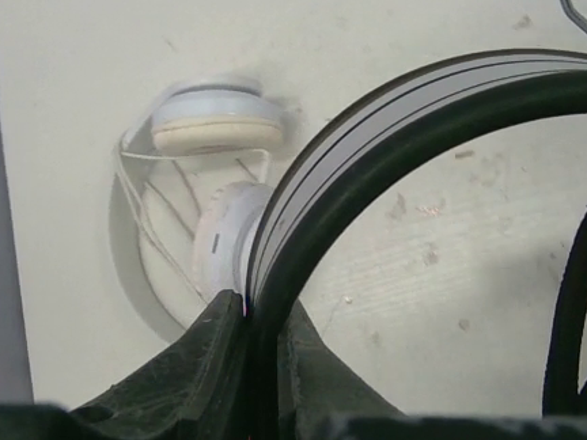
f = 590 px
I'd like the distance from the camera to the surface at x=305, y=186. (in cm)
It's roughly 11.8cm from the lens.
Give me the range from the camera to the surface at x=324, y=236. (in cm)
It's about 10.7cm away.
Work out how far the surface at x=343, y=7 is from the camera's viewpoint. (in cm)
Around 43.5cm.
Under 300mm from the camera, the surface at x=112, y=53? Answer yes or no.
no
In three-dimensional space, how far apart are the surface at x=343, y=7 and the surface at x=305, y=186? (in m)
Close to 0.351m.
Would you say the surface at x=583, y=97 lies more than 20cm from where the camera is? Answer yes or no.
no
